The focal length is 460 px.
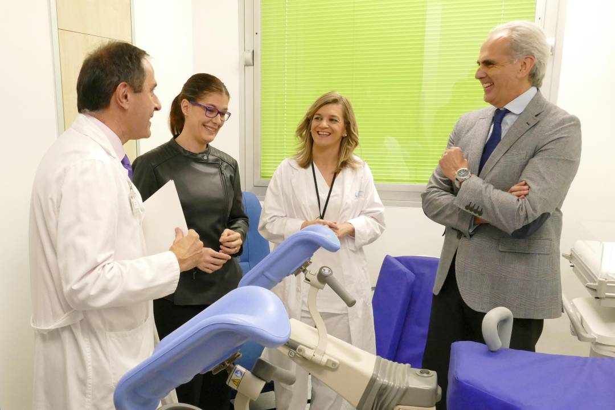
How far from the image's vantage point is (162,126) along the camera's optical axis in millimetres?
2922

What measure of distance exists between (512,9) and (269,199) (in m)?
1.92

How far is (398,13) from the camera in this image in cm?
296

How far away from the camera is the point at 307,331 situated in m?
1.08

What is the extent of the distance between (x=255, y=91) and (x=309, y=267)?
1.61 m

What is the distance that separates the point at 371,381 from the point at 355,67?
2.51 m

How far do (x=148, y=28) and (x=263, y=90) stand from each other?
2.91 feet

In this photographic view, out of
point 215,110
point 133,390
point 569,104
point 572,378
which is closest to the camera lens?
point 133,390

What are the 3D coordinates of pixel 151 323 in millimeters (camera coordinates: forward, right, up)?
(1361, -462, -350)

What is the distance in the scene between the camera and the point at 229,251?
177 centimetres

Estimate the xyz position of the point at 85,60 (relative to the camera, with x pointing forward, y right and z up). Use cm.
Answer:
(124, -60, 39)

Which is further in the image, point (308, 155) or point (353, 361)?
point (308, 155)

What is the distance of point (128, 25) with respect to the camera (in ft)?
8.08

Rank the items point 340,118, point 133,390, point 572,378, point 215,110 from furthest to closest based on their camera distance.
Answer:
point 340,118 > point 215,110 > point 572,378 > point 133,390

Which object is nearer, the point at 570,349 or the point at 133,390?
the point at 133,390

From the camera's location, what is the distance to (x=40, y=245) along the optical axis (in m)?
1.15

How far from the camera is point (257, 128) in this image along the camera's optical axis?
3336 millimetres

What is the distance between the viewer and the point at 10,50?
5.44 ft

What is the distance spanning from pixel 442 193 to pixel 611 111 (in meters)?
1.55

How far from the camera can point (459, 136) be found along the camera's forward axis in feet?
6.04

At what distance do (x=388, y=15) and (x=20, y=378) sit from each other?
2772 millimetres

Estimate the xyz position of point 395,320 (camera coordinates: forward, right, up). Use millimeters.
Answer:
(2387, 456, -600)
